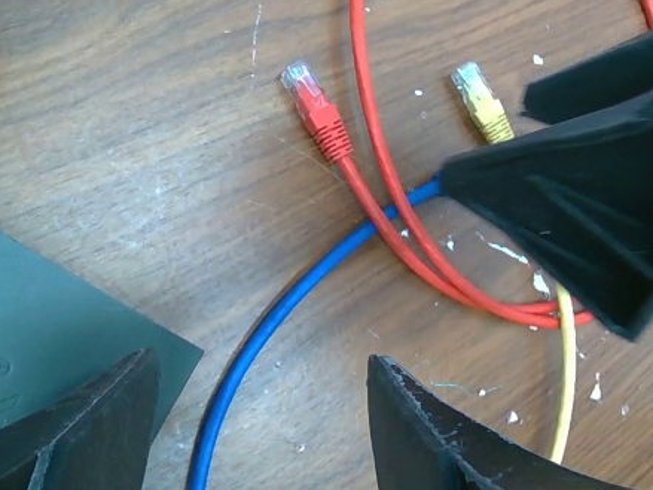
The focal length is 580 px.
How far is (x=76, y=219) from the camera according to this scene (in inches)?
8.15

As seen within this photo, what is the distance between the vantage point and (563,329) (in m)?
0.293

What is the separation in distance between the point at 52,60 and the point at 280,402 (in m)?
0.158

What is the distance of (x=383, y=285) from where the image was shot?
26.2 cm

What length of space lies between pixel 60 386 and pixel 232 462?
79 mm

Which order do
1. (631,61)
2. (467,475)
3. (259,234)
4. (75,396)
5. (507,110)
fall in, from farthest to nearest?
1. (507,110)
2. (259,234)
3. (631,61)
4. (75,396)
5. (467,475)

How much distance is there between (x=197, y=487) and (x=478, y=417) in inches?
5.47

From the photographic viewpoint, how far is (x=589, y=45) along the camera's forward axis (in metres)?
0.335

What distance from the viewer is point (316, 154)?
253mm

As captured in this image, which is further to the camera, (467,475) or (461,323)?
(461,323)

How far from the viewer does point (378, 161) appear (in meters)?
0.253

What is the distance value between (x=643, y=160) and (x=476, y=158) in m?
0.051

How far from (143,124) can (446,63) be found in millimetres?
151

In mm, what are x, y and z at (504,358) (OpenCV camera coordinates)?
(88, 56, 289)

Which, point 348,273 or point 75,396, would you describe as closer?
point 75,396

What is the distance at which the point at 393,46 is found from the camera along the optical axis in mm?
276

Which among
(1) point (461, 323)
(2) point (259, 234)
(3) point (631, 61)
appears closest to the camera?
(3) point (631, 61)

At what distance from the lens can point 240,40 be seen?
0.242 meters

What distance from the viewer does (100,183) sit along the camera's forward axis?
0.696 ft

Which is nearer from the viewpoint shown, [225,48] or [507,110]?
[225,48]

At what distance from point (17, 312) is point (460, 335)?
0.631 feet

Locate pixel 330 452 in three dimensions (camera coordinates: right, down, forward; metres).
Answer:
(0.002, 0.088, 0.243)

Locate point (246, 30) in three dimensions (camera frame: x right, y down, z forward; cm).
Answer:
(-3.4, -8.9, 24.4)
